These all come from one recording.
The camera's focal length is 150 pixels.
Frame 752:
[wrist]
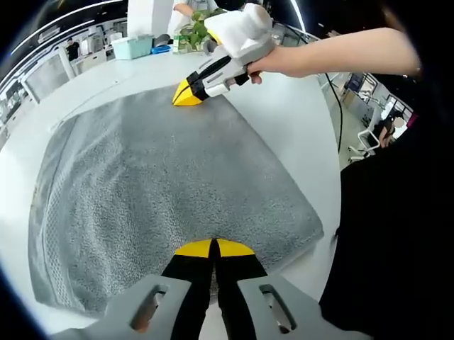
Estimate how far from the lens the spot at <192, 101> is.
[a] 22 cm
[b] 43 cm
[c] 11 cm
[a] 22 cm
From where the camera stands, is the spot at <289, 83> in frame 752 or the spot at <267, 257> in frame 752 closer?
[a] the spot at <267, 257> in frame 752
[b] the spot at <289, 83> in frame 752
[a] the spot at <267, 257> in frame 752
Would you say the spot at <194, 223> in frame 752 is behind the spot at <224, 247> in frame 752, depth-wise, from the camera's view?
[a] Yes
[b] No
[a] Yes
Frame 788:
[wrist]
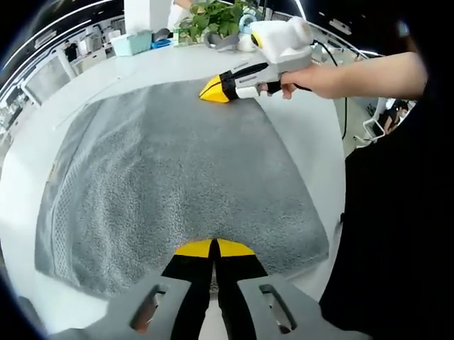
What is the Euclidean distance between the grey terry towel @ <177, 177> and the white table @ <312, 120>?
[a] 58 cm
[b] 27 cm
[b] 27 cm
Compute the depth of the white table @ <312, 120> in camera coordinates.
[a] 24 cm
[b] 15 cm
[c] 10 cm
[a] 24 cm
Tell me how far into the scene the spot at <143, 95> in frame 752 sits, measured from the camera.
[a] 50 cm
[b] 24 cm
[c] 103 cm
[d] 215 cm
[b] 24 cm
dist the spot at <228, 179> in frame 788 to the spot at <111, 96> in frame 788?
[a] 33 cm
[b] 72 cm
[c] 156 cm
[a] 33 cm
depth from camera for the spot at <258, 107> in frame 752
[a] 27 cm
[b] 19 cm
[a] 27 cm
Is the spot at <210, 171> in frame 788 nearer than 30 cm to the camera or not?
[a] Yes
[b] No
[a] Yes
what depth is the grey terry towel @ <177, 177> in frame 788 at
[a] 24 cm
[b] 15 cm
[b] 15 cm
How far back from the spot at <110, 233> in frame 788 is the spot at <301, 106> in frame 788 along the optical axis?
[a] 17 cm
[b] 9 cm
[a] 17 cm
